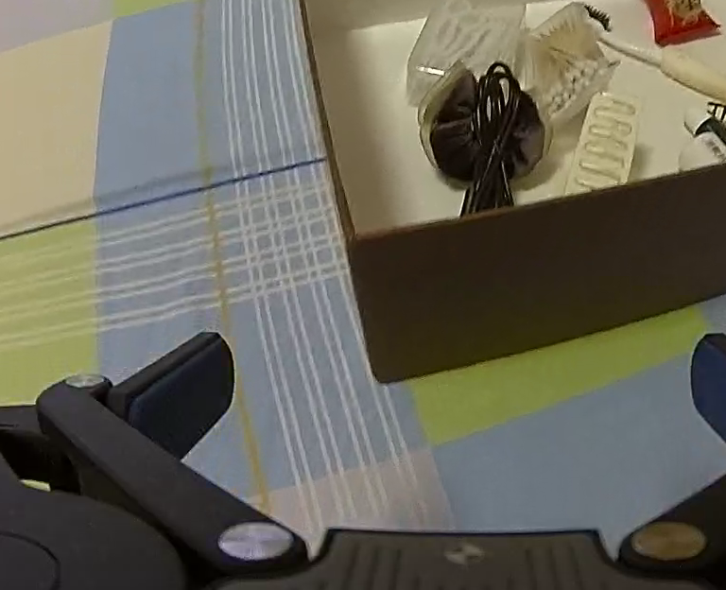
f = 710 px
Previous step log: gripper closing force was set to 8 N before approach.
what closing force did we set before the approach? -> 8 N
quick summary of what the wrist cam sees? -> An open gripper over a plaid cloth, facing a brown-sided box with a white interior that holds a coiled black cable and other small items.
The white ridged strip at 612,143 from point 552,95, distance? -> 54 millimeters.
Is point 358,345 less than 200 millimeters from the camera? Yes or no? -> No.
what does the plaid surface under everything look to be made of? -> Woven fabric
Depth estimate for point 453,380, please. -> 308 millimeters.
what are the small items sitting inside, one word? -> Box
